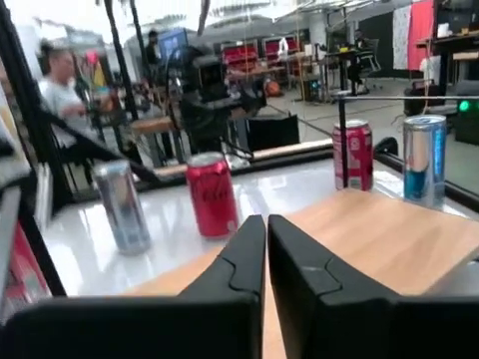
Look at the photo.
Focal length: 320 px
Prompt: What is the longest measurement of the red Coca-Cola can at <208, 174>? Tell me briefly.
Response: 5.0 inches, roughly.

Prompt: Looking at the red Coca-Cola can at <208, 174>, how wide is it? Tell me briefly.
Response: 2.4 inches wide.

